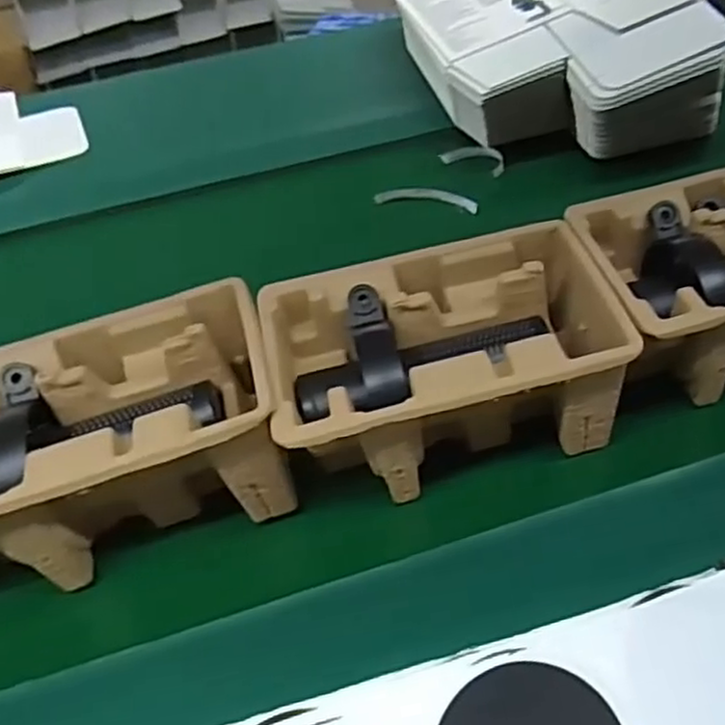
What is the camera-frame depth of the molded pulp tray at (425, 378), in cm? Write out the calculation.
Edges: (270, 425), (642, 339)
Physical size parallel to the image plane ≈ 26.7 cm
Apparent size = sqrt((642 - 270)^2 + (425 - 339)^2) = 382 px
Focal length ≈ 730 px
Depth = focal length * physical size / apparent size = 730 * 26.7 / 382 = 51.0 cm
